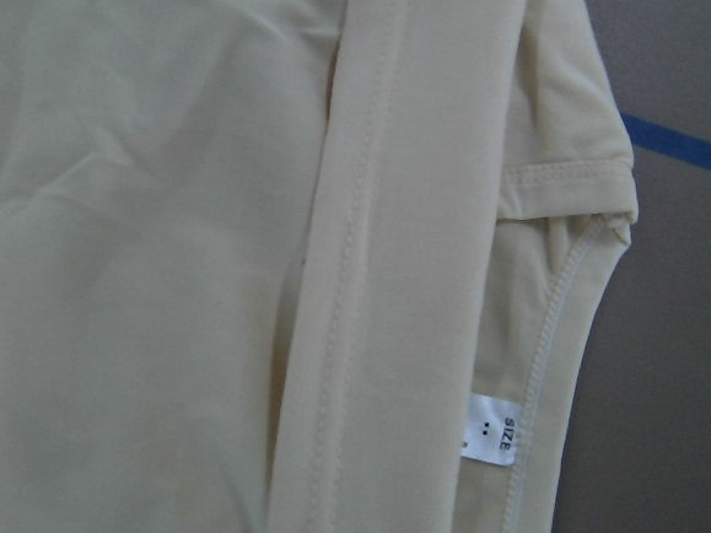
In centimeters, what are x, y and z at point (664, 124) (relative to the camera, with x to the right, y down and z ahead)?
(11.3, -5.2, 20.6)

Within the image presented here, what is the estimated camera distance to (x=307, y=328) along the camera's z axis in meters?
0.17

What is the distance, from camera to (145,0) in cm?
18.5

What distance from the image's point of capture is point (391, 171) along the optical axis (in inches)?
7.18

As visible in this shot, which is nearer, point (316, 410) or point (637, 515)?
point (316, 410)

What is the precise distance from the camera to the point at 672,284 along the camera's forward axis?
0.657 ft

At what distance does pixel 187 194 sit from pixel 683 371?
0.18 m

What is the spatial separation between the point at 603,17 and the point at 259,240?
0.15m

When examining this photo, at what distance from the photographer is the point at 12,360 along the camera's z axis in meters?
0.17

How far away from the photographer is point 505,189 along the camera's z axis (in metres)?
0.19

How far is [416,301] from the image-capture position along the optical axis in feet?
0.58

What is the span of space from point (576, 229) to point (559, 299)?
25 mm

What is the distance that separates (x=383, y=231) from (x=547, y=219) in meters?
0.06

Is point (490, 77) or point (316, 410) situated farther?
point (490, 77)

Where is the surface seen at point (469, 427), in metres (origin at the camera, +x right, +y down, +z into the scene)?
(0.037, 0.052, 0.181)

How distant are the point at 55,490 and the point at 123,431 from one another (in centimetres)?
2.5

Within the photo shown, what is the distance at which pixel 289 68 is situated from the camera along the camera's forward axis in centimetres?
18.4

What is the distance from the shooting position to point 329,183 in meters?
0.18

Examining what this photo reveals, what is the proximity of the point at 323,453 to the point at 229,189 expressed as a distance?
0.282 feet

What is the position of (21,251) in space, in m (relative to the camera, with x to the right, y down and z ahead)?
(-0.099, -0.005, 0.170)
